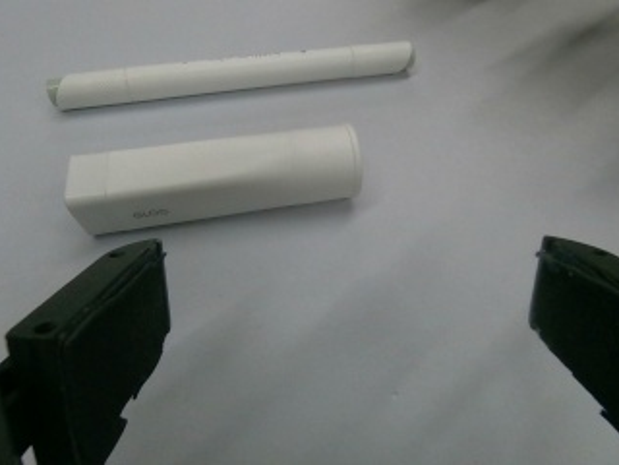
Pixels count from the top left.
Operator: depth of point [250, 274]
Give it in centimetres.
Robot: Its depth is about 13 cm.
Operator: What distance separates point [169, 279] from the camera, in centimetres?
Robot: Roughly 13 cm.
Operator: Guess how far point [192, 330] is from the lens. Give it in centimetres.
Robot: Around 12 cm.
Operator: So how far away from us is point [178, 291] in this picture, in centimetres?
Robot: The camera is 13 cm from point [178, 291].
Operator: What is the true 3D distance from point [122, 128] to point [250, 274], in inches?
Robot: Roughly 3 in.
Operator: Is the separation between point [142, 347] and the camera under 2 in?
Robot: No.
